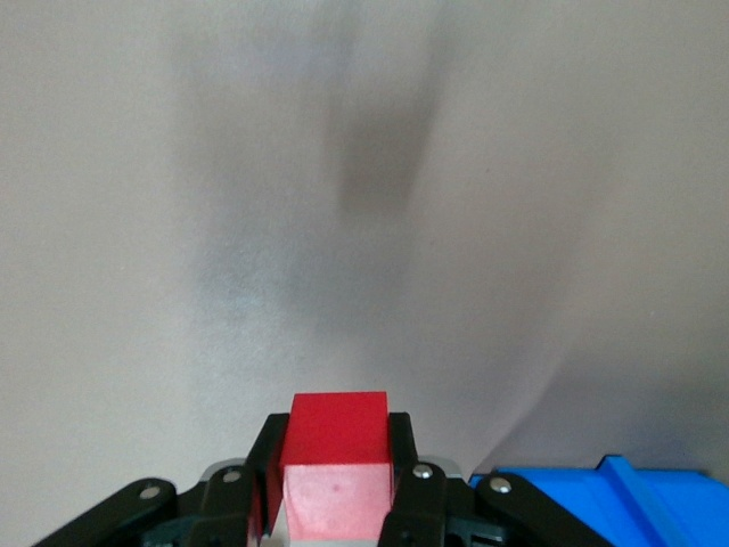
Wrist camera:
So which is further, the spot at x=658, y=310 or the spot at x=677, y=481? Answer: spot at x=677, y=481
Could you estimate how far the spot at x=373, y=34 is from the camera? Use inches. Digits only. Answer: 7.8
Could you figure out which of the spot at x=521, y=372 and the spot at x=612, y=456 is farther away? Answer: spot at x=612, y=456
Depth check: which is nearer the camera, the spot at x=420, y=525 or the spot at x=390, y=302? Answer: spot at x=420, y=525
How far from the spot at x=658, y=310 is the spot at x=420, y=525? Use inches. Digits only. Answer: 11.2
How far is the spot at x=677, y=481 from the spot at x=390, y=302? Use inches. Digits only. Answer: 13.0
